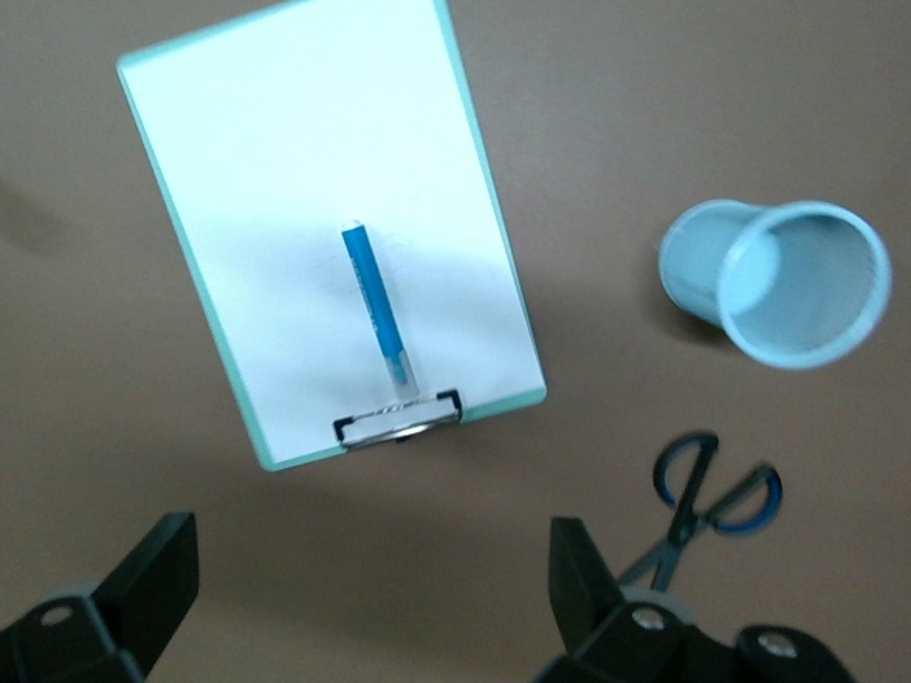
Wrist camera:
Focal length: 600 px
### Relative to my gripper, is the clipboard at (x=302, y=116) on the left or the right?
(A) right (B) left
(B) left

### Relative to my gripper, is the blue marker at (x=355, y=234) on the left or the right?
(A) left (B) right
(A) left

### Relative to my gripper, is the pale blue cup on the left or the right?
(A) right (B) left
(A) right

### Please tell me if, in the camera image, the end effector must shift up or down to be aimed at the blue marker.
(A) down (B) up
(B) up

### How far forward, along the gripper's axis, is the blue marker from the tips of the jaws?
(A) 254 millimeters (B) 545 millimeters
(A) 254 millimeters

### Along the gripper's pointing direction, would the pale blue cup lie beyond a 550 millimeters advance?
(A) Yes (B) No
(B) No

### Please report the up or down distance, in the wrist camera image, between the gripper's pointing line and the clipboard.
(A) 164 millimeters down (B) 164 millimeters up
(B) 164 millimeters up

